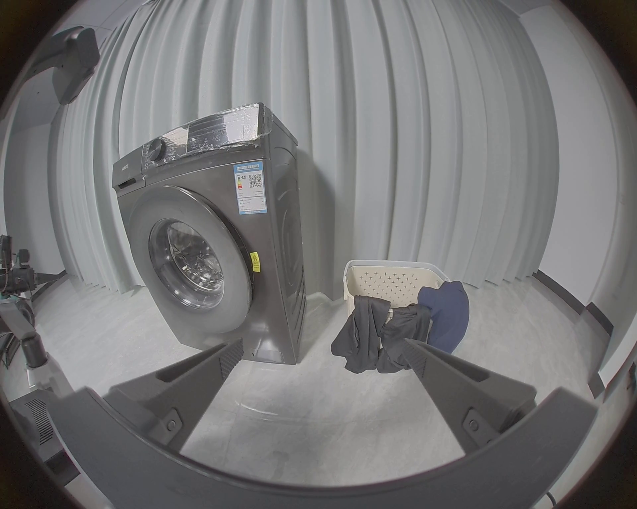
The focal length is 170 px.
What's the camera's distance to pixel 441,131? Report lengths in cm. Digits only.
64.8
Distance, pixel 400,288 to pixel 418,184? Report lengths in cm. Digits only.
49.7
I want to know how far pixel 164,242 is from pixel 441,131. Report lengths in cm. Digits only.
130.7
